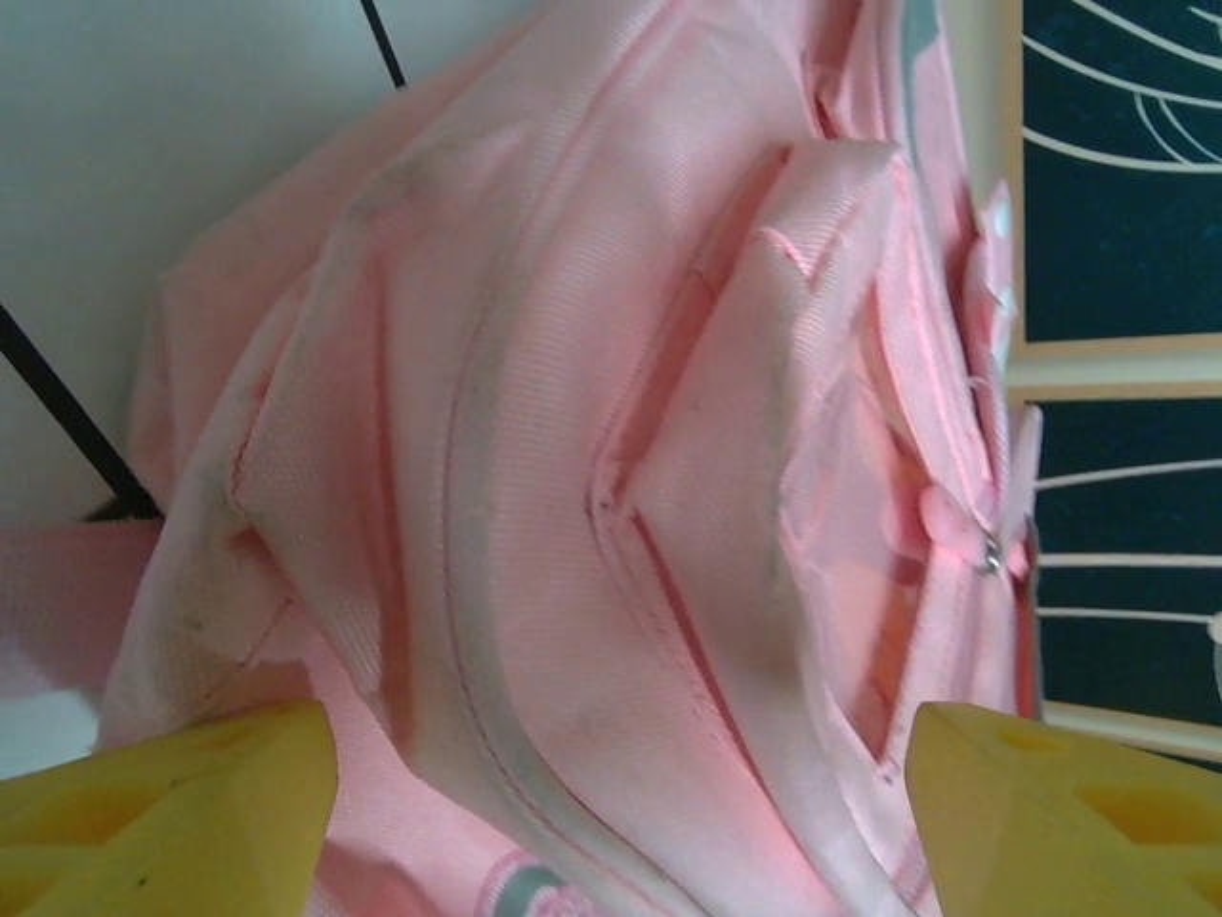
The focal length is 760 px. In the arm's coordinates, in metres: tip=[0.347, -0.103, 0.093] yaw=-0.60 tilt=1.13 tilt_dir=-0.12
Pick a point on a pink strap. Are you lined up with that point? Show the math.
Pink strap: pixel (69, 577)
Going straight down, the gripper lands at: (554, 724)
Gap right in the image ≈ -0.021 m
Gap up in the image ≈ 0.016 m
Image right, in the arm's axes = (cos(yaw), sin(yaw)) = (cos(-0.60), sin(-0.60)) = (0.825, -0.565)
Image up, in the arm's axes = (-sin(yaw), cos(yaw)) = (0.565, 0.825)
Move = gap right × image right + gap up × image up = -0.021 × (0.825, -0.565) + 0.016 × (0.565, 0.825) = (-0.008, 0.025) m
Target = tip + move = (0.347, -0.103) + (-0.008, 0.025) = (0.339, -0.078) m
Length of the move = √((-0.008)² + 0.025²) = 0.026 m
Lined up (within 0.02 m)? 0.026 ≥ 0.02, so no
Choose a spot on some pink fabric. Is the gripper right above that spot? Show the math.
Pink fabric: pixel (464, 472)
Going straight down, the gripper lands at: (554, 724)
Gap right in the image ≈ -0.010 m
Gap up in the image ≈ 0.033 m
Image right, in the arm's axes = (cos(yaw), sin(yaw)) = (cos(-0.60), sin(-0.60)) = (0.825, -0.565)
Image up, in the arm's axes = (-sin(yaw), cos(yaw)) = (0.565, 0.825)
Move = gap right × image right + gap up × image up = -0.010 × (0.825, -0.565) + 0.033 × (0.565, 0.825) = (0.010, 0.033) m
Target = tip + move = (0.347, -0.103) + (0.010, 0.033) = (0.357, -0.070) m
Length of the move = √(0.010² + 0.033²) = 0.034 m
Lined up (within 0.02 m)? 0.034 ≥ 0.02, so no
